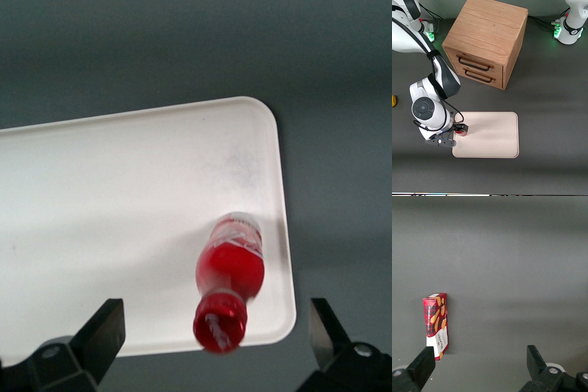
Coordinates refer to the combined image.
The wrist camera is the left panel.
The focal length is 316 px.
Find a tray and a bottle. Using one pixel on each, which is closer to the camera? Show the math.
Tray: pixel (116, 212), depth ≈ 34.2 cm
Bottle: pixel (229, 274), depth ≈ 20.1 cm
Comparison: 20.1 < 34.2
Closer to the camera: bottle
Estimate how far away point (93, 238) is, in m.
0.35
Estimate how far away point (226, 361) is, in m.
0.36
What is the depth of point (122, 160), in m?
0.33
